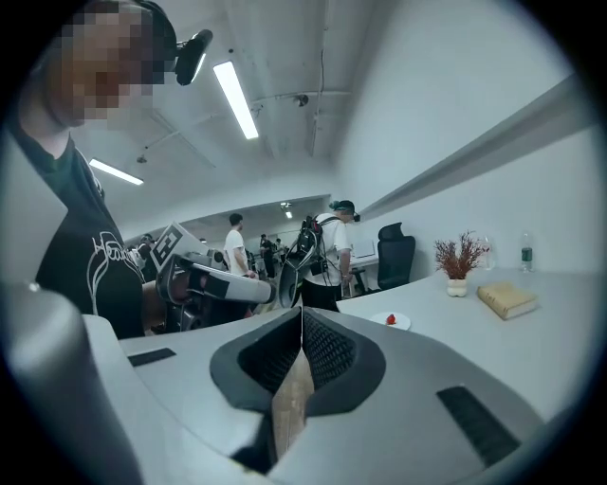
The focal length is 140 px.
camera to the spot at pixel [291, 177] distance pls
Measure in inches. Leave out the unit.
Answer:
118.5
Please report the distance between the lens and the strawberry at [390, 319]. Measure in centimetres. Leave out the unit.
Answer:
43.4
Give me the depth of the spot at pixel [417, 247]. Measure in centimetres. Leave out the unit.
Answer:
119.5
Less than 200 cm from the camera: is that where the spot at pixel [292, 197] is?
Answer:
no
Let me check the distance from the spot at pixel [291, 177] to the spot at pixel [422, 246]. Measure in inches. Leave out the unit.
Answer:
108.4
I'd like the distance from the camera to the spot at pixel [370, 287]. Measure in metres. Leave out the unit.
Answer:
2.461
